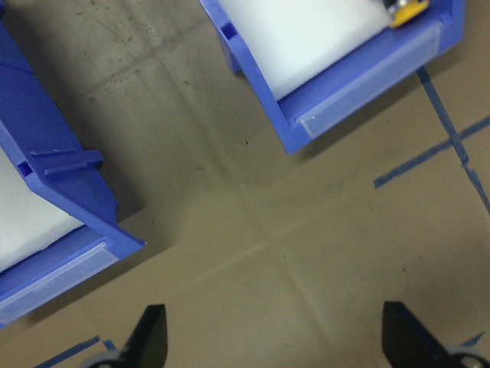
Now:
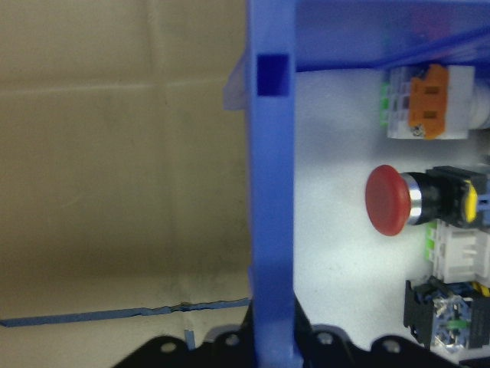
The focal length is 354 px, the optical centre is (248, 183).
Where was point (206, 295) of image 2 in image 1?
out of view
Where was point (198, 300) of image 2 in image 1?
out of view
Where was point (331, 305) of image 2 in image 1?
out of view
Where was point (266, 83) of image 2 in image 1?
moved
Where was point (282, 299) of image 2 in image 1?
moved
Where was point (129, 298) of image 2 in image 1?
out of view
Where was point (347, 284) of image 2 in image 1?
out of view
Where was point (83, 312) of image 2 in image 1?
out of view
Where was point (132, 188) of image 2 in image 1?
out of view
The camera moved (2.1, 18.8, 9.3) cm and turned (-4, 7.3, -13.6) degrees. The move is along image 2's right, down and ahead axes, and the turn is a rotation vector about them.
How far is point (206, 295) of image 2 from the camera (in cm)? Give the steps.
Match in image 1: out of view, so can't triangulate
Estimated depth ≈ 36.1 cm
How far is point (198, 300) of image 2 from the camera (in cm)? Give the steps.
Match in image 1: out of view, so can't triangulate
Estimated depth ≈ 36.2 cm
